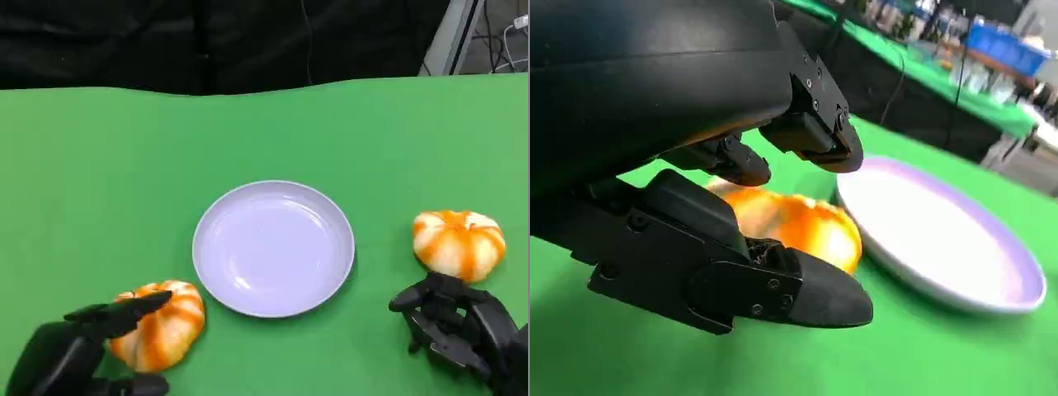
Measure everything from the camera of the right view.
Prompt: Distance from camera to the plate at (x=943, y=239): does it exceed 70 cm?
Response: no

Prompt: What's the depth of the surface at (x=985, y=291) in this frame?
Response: 26.2 cm

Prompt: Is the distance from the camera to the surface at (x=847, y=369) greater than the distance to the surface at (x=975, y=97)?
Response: no

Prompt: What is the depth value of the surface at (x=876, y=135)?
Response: 52.5 cm

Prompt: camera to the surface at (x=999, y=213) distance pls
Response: 43.7 cm

